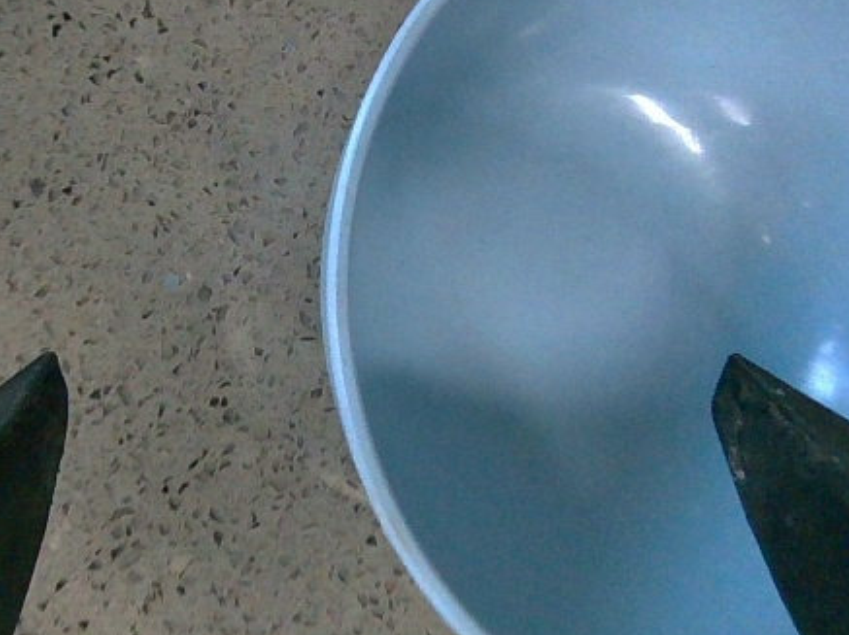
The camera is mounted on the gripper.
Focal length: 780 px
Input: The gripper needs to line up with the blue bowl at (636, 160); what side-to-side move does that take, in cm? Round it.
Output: 6 to the right
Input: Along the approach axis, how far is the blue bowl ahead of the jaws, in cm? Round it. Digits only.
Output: 8
